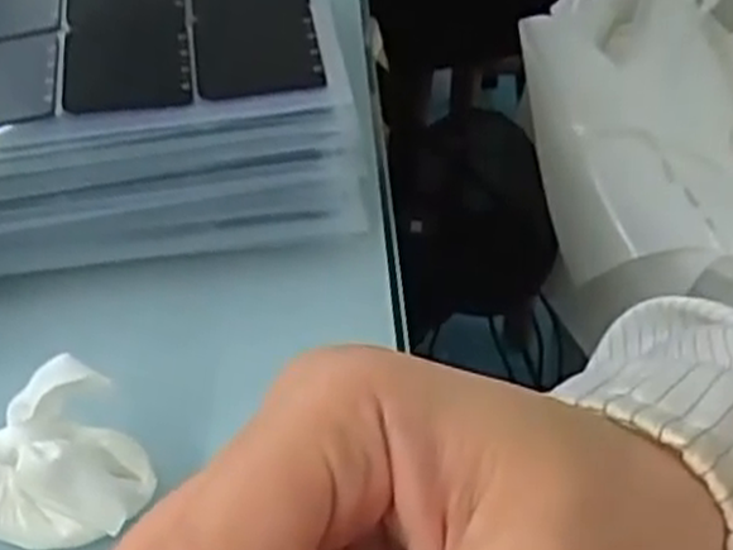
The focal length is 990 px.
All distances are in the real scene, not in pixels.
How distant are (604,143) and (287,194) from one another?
41.8 centimetres

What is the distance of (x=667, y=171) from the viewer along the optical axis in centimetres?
75.7

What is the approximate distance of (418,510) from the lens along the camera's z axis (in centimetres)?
15.0

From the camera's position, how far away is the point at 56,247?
0.395 meters

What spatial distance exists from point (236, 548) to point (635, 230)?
66.8 centimetres

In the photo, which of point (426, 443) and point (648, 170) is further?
point (648, 170)

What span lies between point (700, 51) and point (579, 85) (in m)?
0.143

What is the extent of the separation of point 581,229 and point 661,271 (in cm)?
7.3

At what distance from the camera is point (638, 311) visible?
1.243 feet

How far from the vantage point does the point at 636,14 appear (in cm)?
95.3

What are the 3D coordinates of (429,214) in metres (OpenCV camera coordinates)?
(0.052, -0.049, 0.860)

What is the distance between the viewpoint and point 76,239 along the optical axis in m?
0.394

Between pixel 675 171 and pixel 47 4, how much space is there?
489 mm

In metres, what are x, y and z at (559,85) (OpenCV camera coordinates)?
(0.170, -0.165, 0.926)

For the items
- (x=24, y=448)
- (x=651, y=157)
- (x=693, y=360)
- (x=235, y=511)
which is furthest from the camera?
(x=651, y=157)

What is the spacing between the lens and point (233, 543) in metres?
0.131

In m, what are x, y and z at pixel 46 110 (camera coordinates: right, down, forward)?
(-0.123, -0.062, 0.383)

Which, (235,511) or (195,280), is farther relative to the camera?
(195,280)

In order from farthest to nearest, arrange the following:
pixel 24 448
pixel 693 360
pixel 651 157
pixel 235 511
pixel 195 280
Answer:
pixel 651 157 > pixel 195 280 > pixel 693 360 > pixel 24 448 > pixel 235 511

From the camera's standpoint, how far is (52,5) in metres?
0.432

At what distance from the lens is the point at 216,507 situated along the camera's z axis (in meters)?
0.135

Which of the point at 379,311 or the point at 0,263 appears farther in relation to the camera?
the point at 379,311

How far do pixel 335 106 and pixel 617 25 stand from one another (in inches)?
24.81
